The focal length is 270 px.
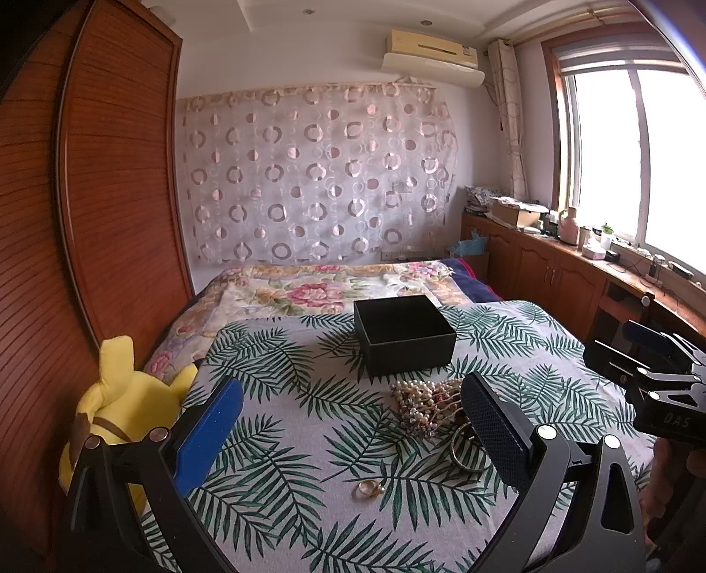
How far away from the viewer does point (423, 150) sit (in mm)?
1937

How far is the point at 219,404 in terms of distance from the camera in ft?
0.290

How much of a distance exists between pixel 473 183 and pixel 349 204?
3.780 feet

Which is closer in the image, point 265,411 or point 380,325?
point 265,411

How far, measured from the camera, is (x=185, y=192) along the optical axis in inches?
71.17

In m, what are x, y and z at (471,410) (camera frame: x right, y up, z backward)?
(0.048, -0.045, -0.096)

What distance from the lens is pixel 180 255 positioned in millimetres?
1153

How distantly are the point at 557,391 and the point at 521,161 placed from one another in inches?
86.95

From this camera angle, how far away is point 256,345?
43.5 cm

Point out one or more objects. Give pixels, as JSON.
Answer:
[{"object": "small gold ring", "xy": [369, 488]}]

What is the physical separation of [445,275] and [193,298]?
4.494ft

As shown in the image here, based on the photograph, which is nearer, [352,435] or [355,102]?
[352,435]

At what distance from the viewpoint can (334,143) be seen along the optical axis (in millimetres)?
1853

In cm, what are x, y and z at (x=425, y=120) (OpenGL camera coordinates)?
(60.0, 148.0, -182.9)

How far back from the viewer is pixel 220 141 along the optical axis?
5.547ft

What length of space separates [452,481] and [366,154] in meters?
2.162

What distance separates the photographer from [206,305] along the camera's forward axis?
3.520ft
